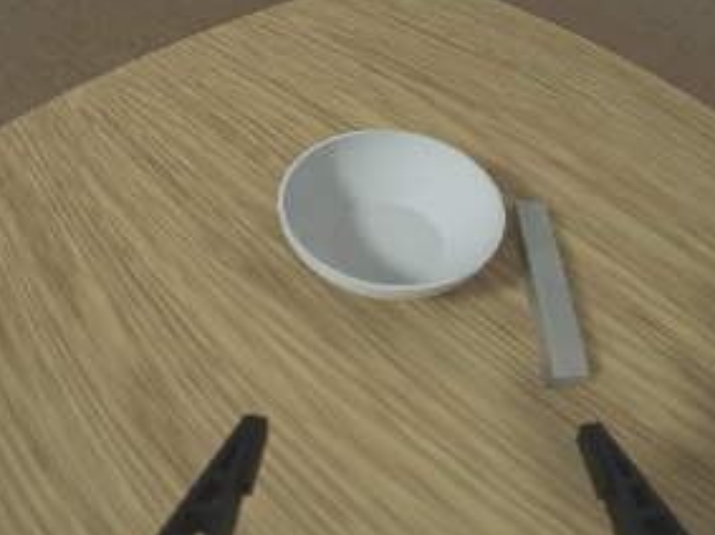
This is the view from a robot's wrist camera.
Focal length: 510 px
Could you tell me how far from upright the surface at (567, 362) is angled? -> 89 deg
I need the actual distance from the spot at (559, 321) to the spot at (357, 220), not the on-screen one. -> 107 mm
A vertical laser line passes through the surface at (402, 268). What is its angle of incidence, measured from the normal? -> 0 deg
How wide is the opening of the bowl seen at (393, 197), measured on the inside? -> 94 mm
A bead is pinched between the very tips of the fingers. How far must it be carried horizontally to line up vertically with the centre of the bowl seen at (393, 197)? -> 121 mm
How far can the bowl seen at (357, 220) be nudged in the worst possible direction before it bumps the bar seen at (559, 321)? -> 24 mm
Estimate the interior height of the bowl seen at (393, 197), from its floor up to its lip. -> 29 mm
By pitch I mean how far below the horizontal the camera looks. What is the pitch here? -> 51 deg
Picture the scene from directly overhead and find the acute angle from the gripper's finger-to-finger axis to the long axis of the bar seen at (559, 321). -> 88 deg
